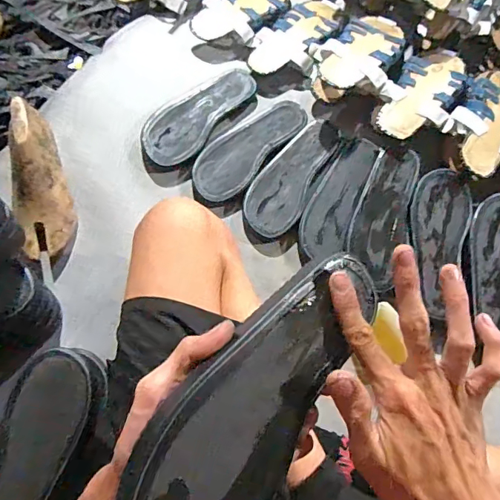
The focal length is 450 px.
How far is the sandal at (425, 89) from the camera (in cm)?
75.7
